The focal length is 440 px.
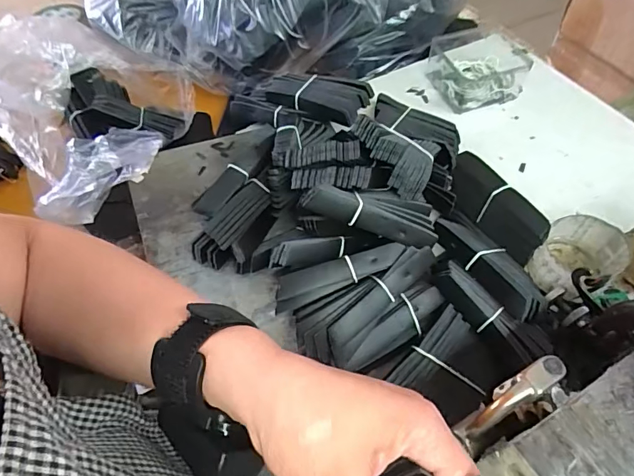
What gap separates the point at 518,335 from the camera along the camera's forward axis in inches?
13.83

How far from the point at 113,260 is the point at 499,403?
25.0cm

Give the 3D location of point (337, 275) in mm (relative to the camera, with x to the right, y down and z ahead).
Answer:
(17, 32, 373)

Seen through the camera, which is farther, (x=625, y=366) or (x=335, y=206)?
(x=335, y=206)

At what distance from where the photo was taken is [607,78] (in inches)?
58.80

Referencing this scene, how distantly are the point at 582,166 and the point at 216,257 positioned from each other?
0.43 meters

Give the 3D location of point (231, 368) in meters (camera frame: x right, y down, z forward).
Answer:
(-0.040, 0.061, 0.204)

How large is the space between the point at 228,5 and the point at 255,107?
0.508 ft

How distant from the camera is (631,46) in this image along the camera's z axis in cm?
133.5

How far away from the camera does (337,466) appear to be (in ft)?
0.58

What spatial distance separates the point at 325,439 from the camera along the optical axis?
180 millimetres

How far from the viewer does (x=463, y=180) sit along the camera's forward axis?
1.440 feet

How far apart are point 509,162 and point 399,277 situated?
0.26m

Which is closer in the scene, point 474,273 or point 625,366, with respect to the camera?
point 625,366

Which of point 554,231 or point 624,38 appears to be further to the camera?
point 624,38

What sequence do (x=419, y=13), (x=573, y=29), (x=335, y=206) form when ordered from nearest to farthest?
(x=335, y=206), (x=419, y=13), (x=573, y=29)

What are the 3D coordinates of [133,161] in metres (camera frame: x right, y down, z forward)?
(-0.203, -0.085, 0.483)

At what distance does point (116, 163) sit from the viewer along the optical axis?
44.4 centimetres

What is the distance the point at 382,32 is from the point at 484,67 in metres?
0.15

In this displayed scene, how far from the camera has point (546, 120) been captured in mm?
545

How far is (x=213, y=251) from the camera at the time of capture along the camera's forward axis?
1.420 feet

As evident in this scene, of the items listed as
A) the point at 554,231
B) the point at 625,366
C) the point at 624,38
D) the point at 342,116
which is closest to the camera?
the point at 625,366

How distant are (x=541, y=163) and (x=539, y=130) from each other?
0.05 m
